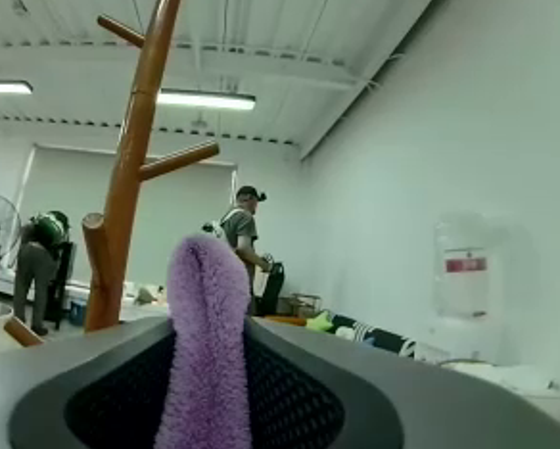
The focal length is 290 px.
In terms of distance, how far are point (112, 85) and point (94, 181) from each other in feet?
5.344

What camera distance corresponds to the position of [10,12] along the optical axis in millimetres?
1353

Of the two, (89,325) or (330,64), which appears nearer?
(89,325)

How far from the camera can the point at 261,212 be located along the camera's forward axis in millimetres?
3976

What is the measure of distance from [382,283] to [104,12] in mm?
3006

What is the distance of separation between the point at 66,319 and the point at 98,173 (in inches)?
82.31

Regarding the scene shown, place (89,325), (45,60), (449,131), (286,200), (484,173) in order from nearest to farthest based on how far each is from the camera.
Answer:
(89,325), (484,173), (449,131), (45,60), (286,200)

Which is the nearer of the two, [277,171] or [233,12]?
[233,12]

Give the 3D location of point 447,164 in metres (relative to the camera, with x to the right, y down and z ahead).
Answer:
(0.993, -0.323, 1.628)

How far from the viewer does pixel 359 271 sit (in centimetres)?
256.0

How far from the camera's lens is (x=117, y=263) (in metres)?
0.240

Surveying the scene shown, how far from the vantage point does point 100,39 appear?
6.175ft

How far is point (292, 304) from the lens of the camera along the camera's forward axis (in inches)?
143.76

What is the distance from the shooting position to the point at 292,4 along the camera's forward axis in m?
1.737

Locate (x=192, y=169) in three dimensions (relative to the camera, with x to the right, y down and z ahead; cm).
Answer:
(-122.8, -76.9, 392.8)

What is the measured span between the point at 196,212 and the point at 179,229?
0.342 m

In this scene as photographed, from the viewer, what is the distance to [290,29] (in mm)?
1980

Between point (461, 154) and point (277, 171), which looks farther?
point (277, 171)

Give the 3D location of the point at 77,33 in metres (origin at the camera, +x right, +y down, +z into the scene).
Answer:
(-1.706, -1.646, 1.773)

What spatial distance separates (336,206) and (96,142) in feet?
11.238

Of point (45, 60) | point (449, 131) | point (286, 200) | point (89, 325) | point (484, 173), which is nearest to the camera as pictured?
point (89, 325)

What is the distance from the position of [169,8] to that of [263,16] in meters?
1.998

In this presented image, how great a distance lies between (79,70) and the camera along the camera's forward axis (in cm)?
226.3
